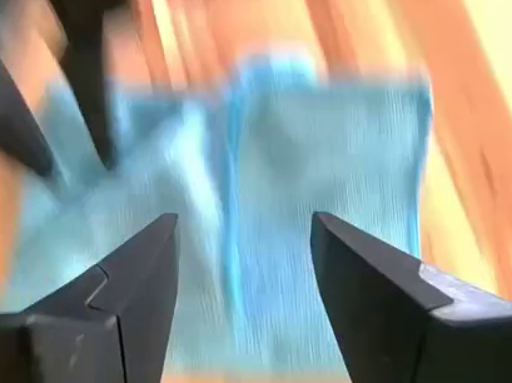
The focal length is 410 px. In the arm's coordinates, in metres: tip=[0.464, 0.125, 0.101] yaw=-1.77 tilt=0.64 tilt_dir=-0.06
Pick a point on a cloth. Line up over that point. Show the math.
Cloth: at (304, 172)
Spot straight below the gripper: (251, 250)
Offset right in the picture: about 0.029 m
Offset up in the picture: about 0.042 m
Picture right, in the arm's axes = (cos(yaw), sin(yaw)) = (cos(-1.77), sin(-1.77)) = (-0.198, -0.980)
Picture up, in the arm's axes = (-sin(yaw), cos(yaw)) = (0.980, -0.198)
Move = offset right * picture right + offset up * picture up = 0.029 * (-0.198, -0.980) + 0.042 * (0.980, -0.198) = (0.035, -0.037) m
Target = tip + move = (0.464, 0.125) + (0.035, -0.037) = (0.499, 0.088) m
Distance to move = sqrt(0.035^2 + (-0.037)^2) = 0.051 m
Already lined up (within 0.02 m)? 0.051 >= 0.02, so no
